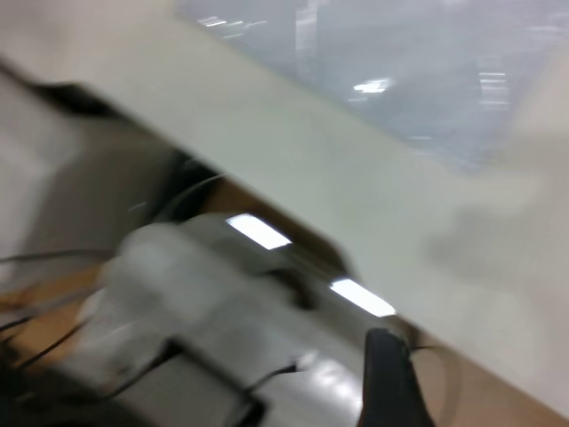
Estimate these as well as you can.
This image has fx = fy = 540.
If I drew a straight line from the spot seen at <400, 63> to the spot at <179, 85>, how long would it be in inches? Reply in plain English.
About 8.1 inches, straight-line.
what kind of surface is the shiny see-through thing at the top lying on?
it's lying on a plain, pale off-white surface that looks like a tabletop.
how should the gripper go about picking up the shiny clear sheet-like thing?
it looks thin and flat, so pinch it gently at an edge and lift slowly.
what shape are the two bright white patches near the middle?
slanted, narrow four-sided strips
